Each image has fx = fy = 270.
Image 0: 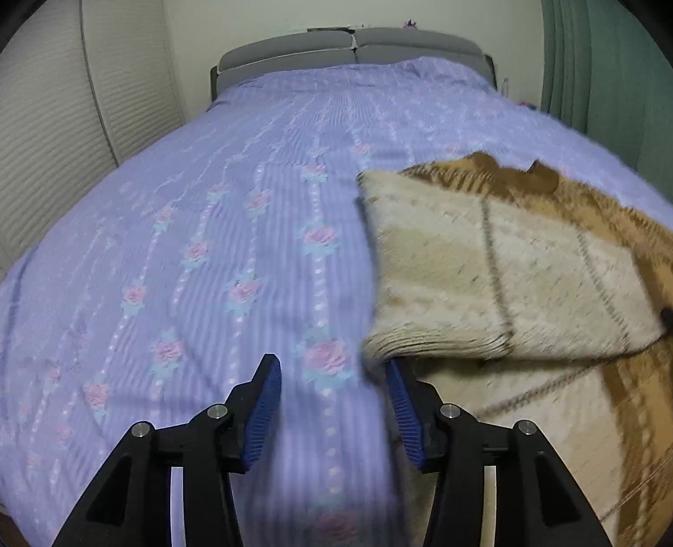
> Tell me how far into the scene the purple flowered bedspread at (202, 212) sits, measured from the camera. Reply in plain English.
8.9 inches.
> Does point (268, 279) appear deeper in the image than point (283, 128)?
no
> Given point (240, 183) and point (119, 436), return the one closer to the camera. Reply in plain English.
The nearer one is point (119, 436).
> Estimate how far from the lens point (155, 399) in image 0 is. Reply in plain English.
Point (155, 399) in image 0 sits about 4.6 inches away.
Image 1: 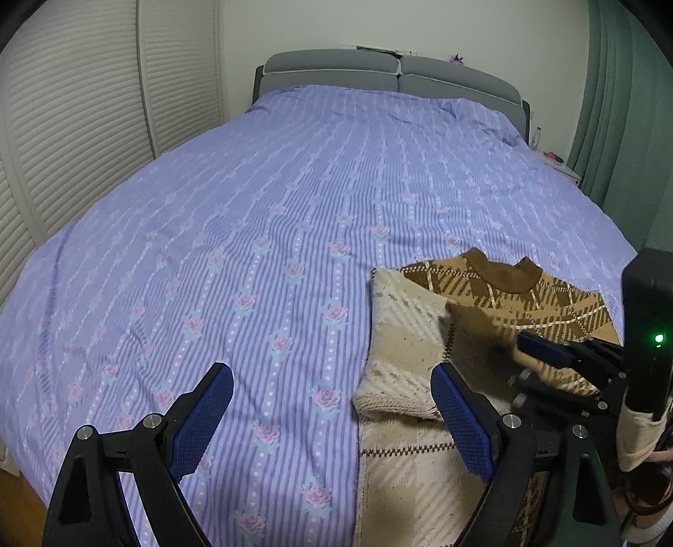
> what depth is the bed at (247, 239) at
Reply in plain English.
The depth is 13.8 inches.
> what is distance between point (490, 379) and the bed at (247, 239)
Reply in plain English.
Close to 13.1 inches.
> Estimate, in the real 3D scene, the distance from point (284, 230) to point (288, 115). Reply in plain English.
Roughly 35.9 inches.
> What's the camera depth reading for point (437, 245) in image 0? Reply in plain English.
It's 6.1 inches away.
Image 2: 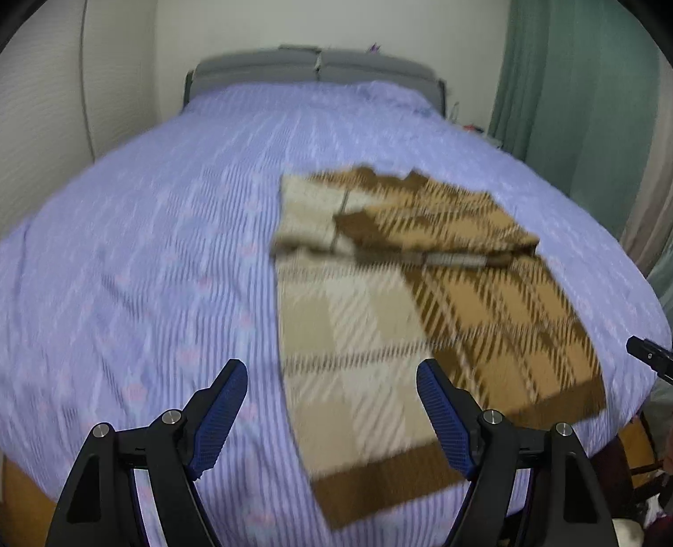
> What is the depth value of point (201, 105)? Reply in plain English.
Close to 45.5 inches.
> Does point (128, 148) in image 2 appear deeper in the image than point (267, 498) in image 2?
yes
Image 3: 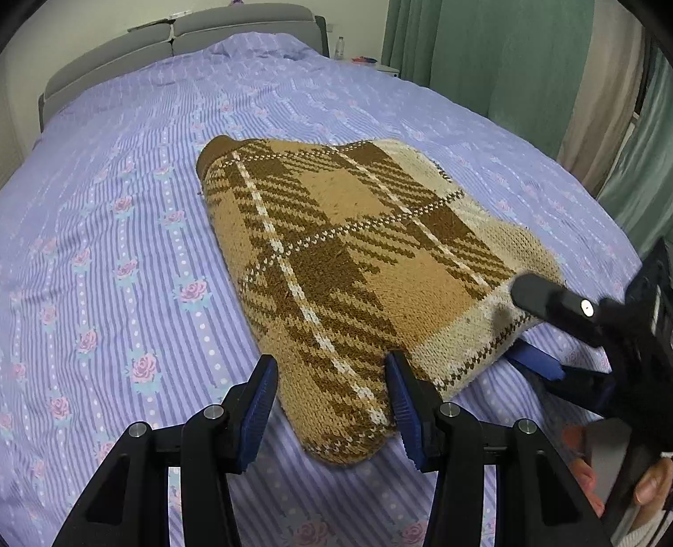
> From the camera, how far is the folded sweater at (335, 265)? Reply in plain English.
The depth is 5.1 inches.
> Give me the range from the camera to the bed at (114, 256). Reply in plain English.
About 6.8 inches from the camera.
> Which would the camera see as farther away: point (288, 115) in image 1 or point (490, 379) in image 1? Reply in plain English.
Point (288, 115) in image 1 lies farther out.
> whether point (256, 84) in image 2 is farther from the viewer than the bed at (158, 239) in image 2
yes
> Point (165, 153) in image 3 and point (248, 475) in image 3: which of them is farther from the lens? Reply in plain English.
Point (165, 153) in image 3 is more distant.
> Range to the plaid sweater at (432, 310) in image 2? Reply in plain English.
Roughly 9.4 inches from the viewpoint.
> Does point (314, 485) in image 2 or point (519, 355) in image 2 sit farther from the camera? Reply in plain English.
Probably point (519, 355) in image 2.
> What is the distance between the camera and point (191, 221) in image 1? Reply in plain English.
It's roughly 15.5 inches from the lens.
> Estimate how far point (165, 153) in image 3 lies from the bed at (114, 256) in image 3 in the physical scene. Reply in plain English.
I'd say 6.7 inches.
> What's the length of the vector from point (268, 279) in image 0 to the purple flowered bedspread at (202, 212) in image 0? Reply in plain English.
Estimated: 4.6 inches.
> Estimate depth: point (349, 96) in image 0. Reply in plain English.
24.9 inches or so.
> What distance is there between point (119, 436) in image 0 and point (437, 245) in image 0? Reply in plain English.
Roughly 8.8 inches.
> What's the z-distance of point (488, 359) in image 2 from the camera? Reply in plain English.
It's 8.0 inches away.
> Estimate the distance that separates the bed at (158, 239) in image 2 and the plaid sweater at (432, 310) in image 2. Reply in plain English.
approx 12.9 inches
